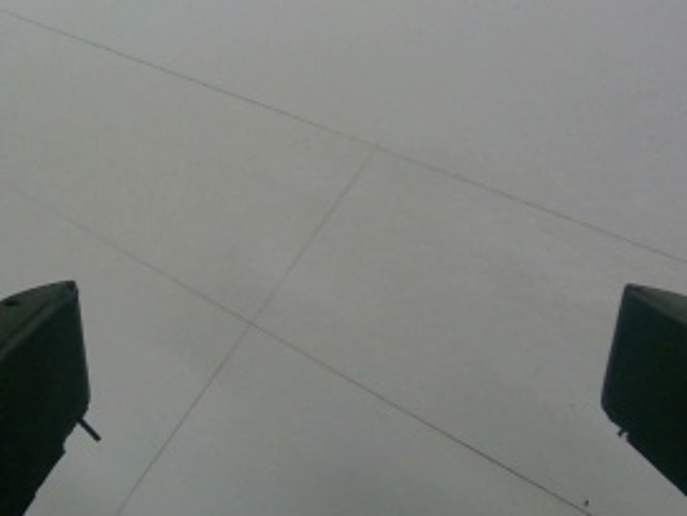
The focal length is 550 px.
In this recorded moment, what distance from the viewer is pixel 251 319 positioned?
0.199 meters

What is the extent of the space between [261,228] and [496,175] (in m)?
0.095

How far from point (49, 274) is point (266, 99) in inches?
4.87

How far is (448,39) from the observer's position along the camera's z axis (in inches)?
10.38

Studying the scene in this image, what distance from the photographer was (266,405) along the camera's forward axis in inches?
7.19

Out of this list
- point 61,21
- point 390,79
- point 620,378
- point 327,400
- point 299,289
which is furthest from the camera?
point 61,21

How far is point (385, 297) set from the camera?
200 mm

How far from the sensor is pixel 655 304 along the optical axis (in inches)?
3.41

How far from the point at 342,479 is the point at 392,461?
1.7 cm

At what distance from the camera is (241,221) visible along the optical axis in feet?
0.727

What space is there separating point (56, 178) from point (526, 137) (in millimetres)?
206

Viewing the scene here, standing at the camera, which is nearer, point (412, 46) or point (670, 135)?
point (670, 135)

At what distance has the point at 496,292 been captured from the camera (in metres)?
0.197

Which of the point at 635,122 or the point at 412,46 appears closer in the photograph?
the point at 635,122

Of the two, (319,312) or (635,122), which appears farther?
(635,122)

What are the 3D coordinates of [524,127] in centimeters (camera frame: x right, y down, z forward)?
(7.3, -5.3, 23.3)

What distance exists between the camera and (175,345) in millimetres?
196

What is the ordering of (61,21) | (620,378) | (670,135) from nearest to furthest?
(620,378), (670,135), (61,21)

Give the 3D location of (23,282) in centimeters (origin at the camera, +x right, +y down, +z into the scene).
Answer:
(-13.3, 1.0, 21.5)

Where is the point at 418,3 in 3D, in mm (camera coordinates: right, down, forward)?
(36, -125, 279)

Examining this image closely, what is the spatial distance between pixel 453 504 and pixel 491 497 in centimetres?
1.1

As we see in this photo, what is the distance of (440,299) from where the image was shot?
19.8cm

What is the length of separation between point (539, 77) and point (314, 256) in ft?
0.418
